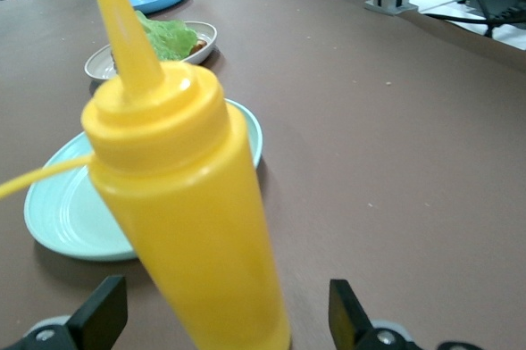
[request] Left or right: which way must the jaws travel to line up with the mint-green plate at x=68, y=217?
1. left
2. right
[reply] 1
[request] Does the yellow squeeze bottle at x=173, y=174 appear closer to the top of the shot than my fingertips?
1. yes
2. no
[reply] 1
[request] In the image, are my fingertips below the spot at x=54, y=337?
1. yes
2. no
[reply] 2
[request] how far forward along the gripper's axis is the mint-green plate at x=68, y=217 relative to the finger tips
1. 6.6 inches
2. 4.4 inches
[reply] 2
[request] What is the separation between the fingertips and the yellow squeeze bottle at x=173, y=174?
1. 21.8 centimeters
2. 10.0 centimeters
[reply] 2
